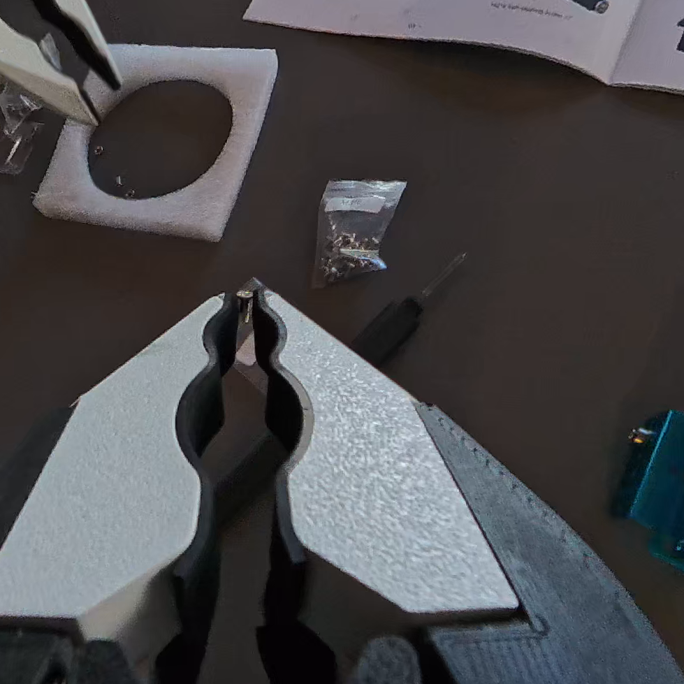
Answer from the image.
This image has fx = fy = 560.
1. I want to know how far the surface at x=246, y=256 is from the camera. Measure in m. Format: JSON
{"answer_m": 0.29}
2. Guess how far the surface at x=238, y=251 is from the lens. Measure in m. Format: JSON
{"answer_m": 0.29}
3. How far is the dark table @ x=599, y=256 from where the picture was taken? Measure in m. Format: JSON
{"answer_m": 0.27}
